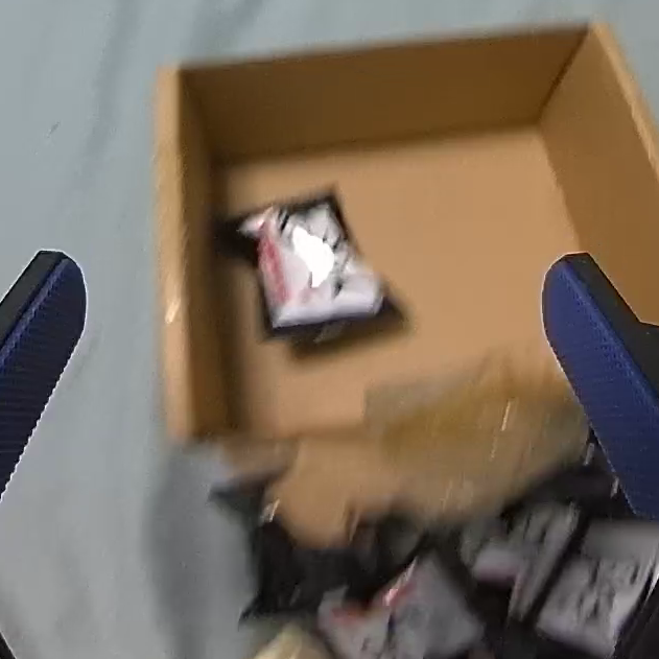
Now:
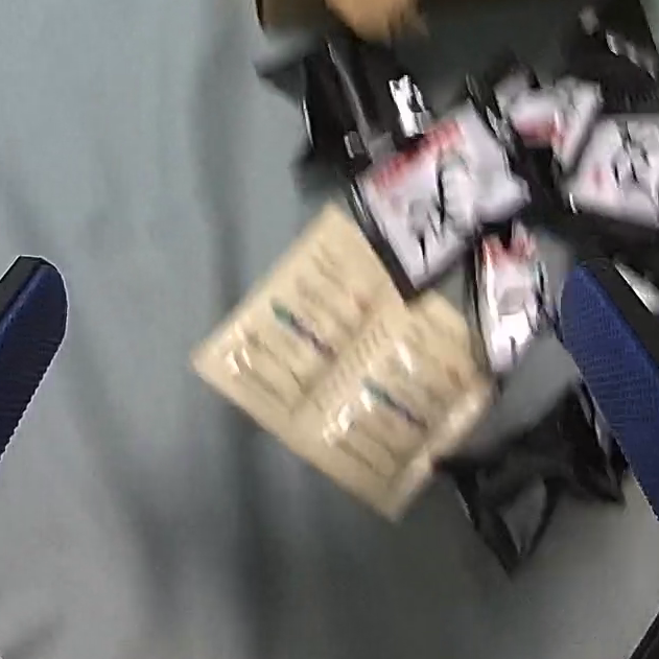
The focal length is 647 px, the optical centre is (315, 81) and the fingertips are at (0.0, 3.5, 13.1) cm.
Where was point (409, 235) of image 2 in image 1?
[361, 657]
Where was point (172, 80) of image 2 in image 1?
[126, 520]
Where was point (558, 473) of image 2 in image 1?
out of view
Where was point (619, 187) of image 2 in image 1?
[579, 619]
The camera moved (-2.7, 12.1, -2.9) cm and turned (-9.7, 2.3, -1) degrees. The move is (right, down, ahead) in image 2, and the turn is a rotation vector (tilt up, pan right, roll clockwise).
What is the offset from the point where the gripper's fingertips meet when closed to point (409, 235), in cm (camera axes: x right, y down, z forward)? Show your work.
Same point in image 1: (361, 657)
Lens distortion: too large to triangulate
Depth ~ 21.8 cm
Right of the camera ~ 3.3 cm
Down from the camera ~ 5.3 cm
Offset = (right, down, depth) - fingertips = (3.3, 5.3, 21.8) - (0.0, 3.5, 13.1) = (3.3, 1.8, 8.7) cm
Would closing now pinch that exact spot? no
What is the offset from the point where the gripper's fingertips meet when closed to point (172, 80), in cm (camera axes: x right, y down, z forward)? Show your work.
Same point in image 1: (126, 520)
Lens distortion: too large to triangulate
Depth ~ 24.9 cm
Right of the camera = (x - centre x) * depth / focal length = (172 - 315) * 24.9 / 647 = -5.5 cm
Down from the camera = (y - centre y) * depth / focal length = (80 - 81) * 24.9 / 647 = 0.0 cm
Offset = (right, down, depth) - fingertips = (-5.5, 0.0, 24.9) - (0.0, 3.5, 13.1) = (-5.5, -3.5, 11.8) cm
Would closing now pinch that exact spot? no
